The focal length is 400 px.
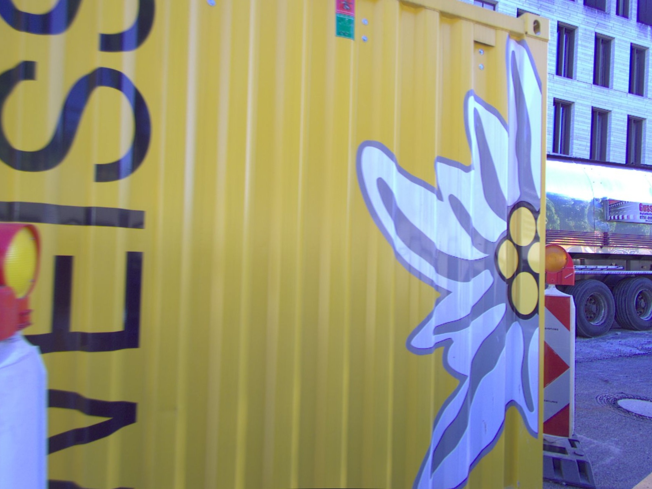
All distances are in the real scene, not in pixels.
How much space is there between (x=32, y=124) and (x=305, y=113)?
0.89 meters

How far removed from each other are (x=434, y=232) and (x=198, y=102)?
1.20 m

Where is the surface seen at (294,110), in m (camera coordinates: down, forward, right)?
(-0.48, 1.49, -0.12)

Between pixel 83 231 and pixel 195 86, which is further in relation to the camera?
pixel 195 86

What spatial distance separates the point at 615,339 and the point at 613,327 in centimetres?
97

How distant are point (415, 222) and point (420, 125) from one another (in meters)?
0.43

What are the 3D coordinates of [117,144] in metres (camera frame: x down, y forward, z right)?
(-0.30, 1.29, -0.65)

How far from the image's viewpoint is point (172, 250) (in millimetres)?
1348

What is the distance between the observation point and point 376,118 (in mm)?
1721

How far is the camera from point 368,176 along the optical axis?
5.48 feet

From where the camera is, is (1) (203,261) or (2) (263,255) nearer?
(2) (263,255)

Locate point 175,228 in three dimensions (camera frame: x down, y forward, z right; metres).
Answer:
(-0.05, 1.34, -0.49)

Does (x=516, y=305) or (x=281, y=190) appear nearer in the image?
(x=281, y=190)

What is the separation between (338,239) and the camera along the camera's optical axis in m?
1.53

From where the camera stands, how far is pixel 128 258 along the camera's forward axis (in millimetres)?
1474

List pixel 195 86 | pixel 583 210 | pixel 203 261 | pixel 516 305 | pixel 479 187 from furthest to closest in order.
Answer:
1. pixel 583 210
2. pixel 516 305
3. pixel 479 187
4. pixel 203 261
5. pixel 195 86

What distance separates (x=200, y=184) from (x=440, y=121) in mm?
1191

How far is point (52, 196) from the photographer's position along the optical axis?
4.31 ft

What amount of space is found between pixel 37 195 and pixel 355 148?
1.11m

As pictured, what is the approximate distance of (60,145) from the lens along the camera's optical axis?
4.09 ft

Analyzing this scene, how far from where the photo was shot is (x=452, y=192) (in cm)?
194

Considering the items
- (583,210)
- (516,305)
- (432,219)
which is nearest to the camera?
(432,219)

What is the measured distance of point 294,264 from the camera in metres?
1.48
